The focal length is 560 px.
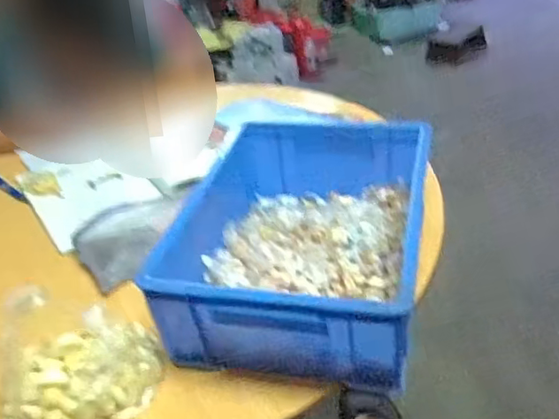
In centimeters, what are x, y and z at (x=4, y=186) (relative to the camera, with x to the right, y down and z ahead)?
(-47.1, -4.0, 99.8)

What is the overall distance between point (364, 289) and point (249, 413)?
18.2 centimetres

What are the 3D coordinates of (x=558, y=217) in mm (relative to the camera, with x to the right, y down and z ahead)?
(773, 21, 1524)

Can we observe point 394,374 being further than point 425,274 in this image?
No

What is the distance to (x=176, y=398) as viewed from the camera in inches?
23.36

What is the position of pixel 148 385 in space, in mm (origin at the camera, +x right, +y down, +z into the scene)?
(-134, 181, 586)

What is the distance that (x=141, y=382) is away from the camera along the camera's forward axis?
580 millimetres

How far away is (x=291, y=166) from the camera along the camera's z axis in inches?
32.46

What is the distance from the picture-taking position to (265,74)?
257.7 cm

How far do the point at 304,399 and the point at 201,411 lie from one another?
0.107m

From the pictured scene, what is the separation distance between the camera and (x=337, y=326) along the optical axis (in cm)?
51.5

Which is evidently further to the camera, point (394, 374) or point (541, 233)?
point (541, 233)

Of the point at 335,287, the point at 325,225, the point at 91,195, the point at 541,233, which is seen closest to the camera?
the point at 335,287

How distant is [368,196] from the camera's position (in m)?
0.804

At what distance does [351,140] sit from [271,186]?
136 mm

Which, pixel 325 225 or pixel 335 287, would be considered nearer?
pixel 335 287

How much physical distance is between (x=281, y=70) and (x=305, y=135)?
1.923m

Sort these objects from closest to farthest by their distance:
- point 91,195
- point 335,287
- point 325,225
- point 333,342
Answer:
point 333,342 < point 335,287 < point 325,225 < point 91,195

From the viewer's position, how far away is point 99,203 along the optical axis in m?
0.898

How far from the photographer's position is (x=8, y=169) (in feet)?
3.385

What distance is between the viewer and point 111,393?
56.2cm

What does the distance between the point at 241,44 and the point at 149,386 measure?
212.2cm

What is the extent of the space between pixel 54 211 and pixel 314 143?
0.413m
